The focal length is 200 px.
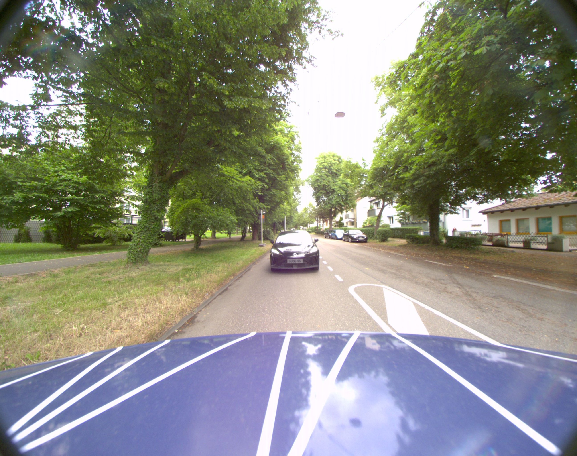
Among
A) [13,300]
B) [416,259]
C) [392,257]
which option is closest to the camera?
[13,300]

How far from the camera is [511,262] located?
29.8 ft

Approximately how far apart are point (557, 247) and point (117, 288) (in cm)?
1949

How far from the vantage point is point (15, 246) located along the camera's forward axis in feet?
47.7

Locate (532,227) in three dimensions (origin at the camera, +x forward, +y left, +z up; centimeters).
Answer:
(1422, -1704, 20)

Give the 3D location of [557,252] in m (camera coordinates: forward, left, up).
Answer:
(10.87, -14.35, -1.17)

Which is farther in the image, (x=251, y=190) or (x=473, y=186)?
(x=251, y=190)

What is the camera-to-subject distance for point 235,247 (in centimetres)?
1604

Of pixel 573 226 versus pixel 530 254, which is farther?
pixel 573 226

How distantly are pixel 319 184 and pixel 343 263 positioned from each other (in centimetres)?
2827

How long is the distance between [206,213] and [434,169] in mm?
11315

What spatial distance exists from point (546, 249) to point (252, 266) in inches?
636

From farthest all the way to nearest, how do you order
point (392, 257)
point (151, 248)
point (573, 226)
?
point (573, 226) → point (392, 257) → point (151, 248)

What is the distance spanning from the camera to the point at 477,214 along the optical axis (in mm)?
21234

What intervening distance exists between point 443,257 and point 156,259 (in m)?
14.9

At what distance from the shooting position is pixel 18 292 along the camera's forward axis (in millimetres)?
4680

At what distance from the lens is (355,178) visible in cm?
1668

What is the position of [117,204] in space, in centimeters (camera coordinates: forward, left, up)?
(1565, 1329, 201)

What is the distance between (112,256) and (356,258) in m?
13.0

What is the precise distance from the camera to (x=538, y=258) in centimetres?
959

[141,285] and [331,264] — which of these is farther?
[331,264]

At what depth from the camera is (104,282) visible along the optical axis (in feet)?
18.3

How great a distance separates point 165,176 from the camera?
5593 millimetres
